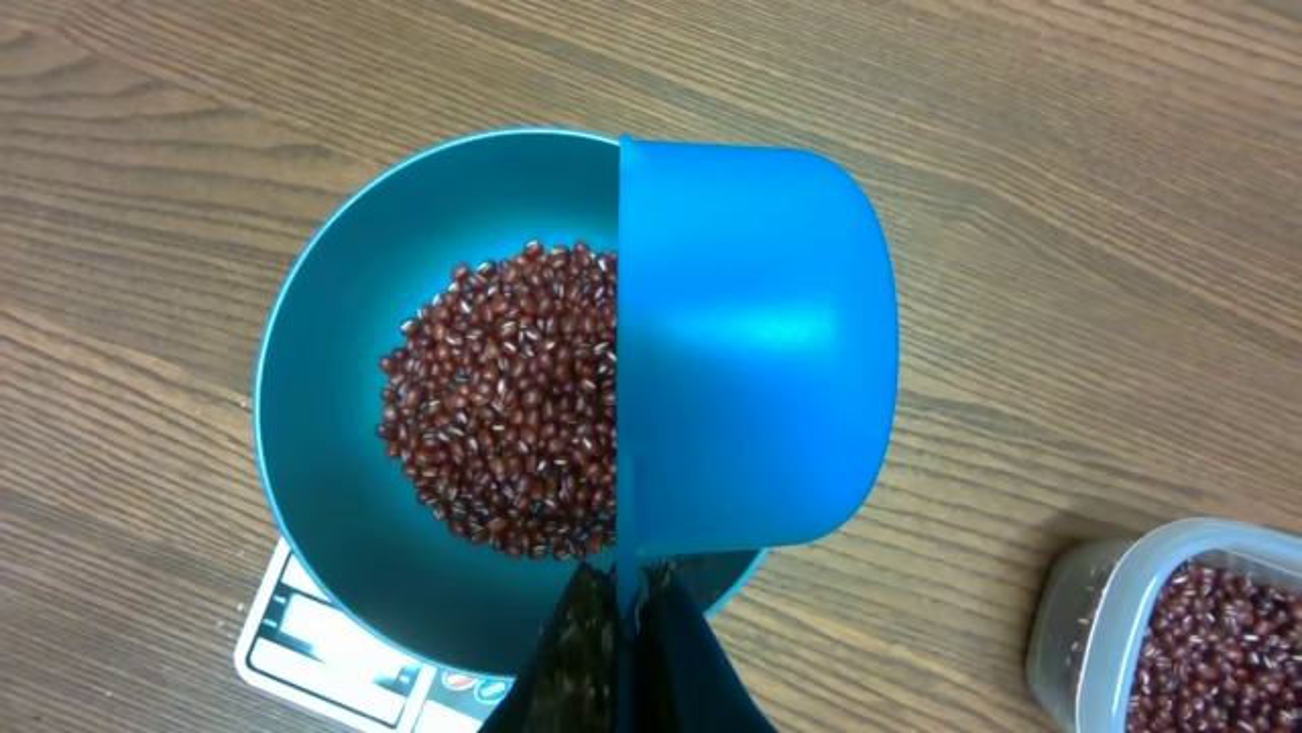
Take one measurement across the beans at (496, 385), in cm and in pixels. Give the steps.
Real size ≈ 11.0 cm
Edge pixels: (495, 548), (498, 261)
Size in the image = √((498 − 495)² + (548 − 261)²) = 287 px
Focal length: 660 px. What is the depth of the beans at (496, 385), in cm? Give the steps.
Depth = focal length × real size ÷ size in the image = 660 × 11.0 ÷ 287 = 25.3 cm
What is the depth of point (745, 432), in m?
0.096
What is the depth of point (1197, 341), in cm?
32.2
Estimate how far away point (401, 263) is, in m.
0.240
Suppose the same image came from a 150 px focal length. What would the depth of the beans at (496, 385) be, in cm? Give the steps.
Depth = focal length × real size ÷ size in the image = 150 × 11.0 ÷ 287 = 5.7 cm
